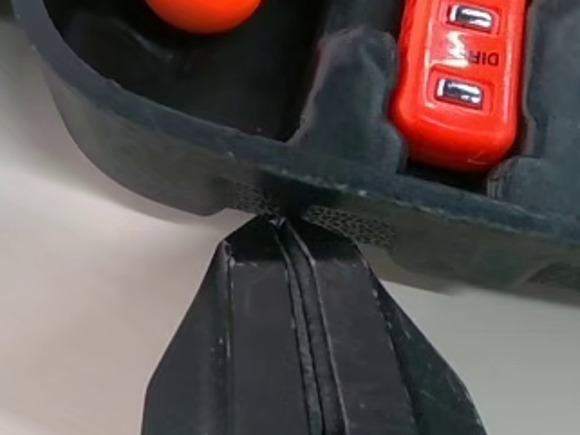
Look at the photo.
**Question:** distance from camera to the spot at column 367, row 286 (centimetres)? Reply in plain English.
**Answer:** That's 7.7 centimeters.

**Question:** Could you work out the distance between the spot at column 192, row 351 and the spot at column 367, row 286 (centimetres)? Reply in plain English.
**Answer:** About 2.0 centimeters, straight-line.

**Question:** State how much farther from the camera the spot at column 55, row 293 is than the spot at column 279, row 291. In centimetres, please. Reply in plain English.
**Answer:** The spot at column 55, row 293 is 2.7 centimeters farther back.

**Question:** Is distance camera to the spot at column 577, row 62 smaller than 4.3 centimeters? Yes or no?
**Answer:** No

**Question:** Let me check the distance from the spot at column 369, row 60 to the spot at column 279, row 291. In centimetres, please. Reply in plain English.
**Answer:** Looks like 4.0 centimeters.

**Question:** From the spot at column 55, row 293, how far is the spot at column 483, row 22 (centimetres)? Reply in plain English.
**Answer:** I'd say 7.2 centimeters.

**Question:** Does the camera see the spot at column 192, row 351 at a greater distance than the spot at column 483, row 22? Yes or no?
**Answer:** No

